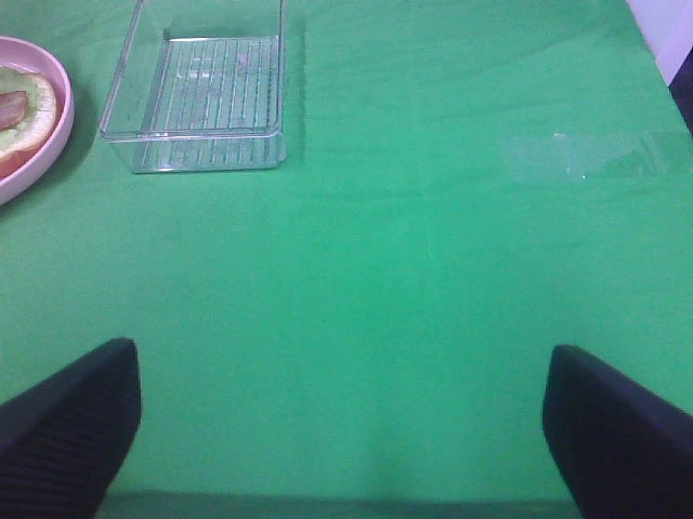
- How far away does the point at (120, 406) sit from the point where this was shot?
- ~10.9 cm
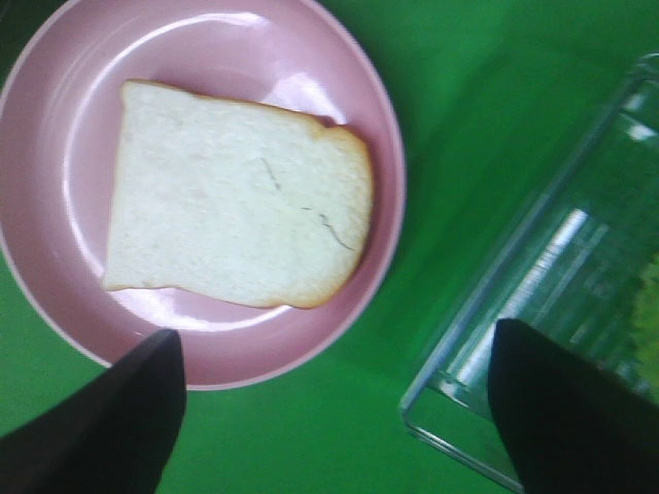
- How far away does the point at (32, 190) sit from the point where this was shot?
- ~27.4 cm
